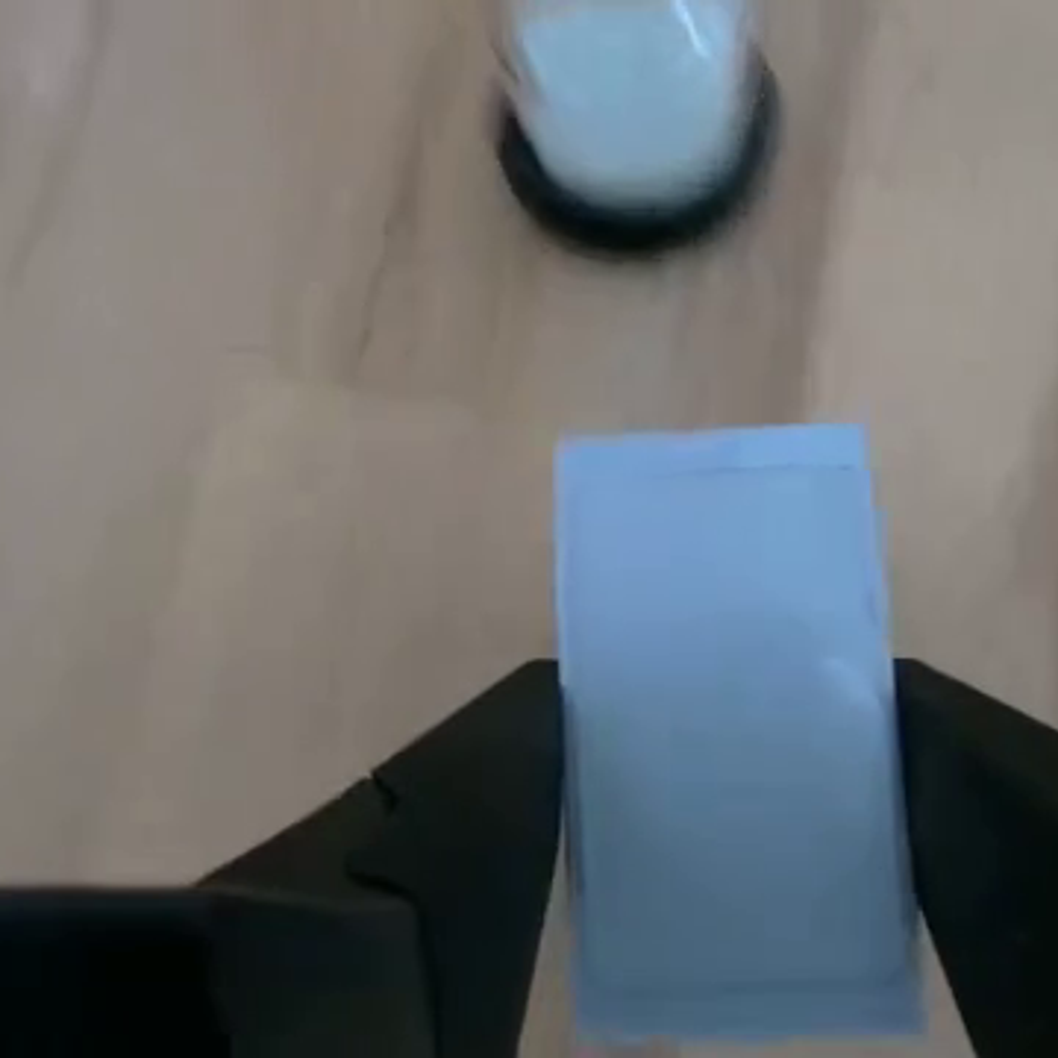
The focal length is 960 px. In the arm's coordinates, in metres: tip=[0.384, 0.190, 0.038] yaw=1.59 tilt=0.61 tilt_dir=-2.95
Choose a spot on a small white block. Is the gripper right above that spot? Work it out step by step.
Small white block: at (727, 706)
Where the gripper would land: (720, 691)
Error right in the image ≈ 0.001 m
Error up in the image ≈ -0.002 m
Image right, in the arm's axes = (cos(yaw), sin(yaw)) = (cos(1.59), sin(1.59)) = (-0.019, 1.000)
Image up, in the arm's axes = (-sin(yaw), cos(yaw)) = (-1.000, -0.019)
Move = error right × image right + error up × image up = 0.001 × (-0.019, 1.000) + (-0.002) × (-1.000, -0.019) = (0.002, 0.001) m
New position = tip + move = (0.384, 0.190) + (0.002, 0.001) = (0.386, 0.191) m
Length of the move = √(0.002² + 0.001²) = 0.002 m
Lined up (within 0.02 m)? 0.002 < 0.02, so yes
